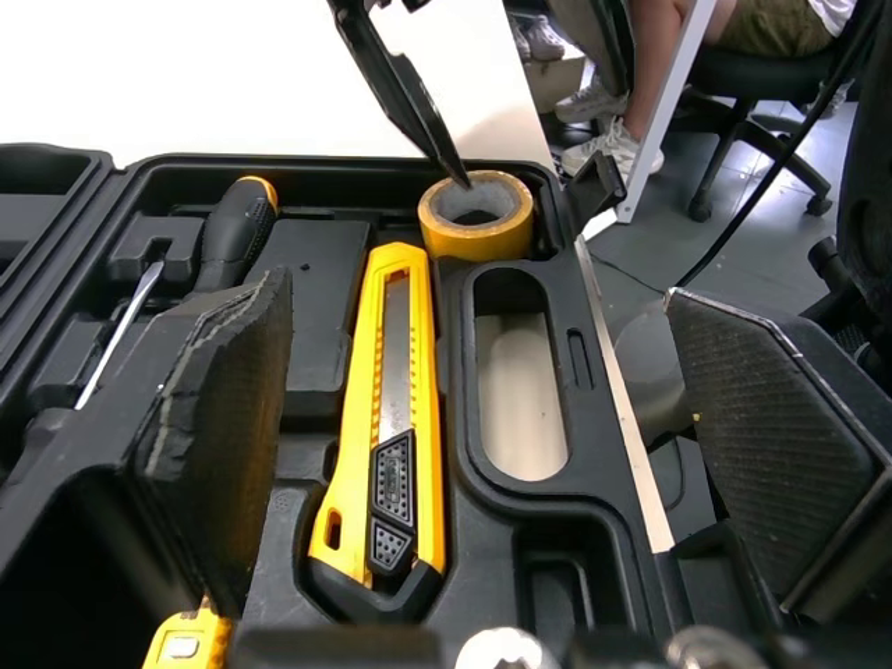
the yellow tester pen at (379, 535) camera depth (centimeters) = 14.5
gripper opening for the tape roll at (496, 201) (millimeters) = 45
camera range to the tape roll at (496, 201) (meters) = 0.235
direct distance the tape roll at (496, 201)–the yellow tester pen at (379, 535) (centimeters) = 14.7
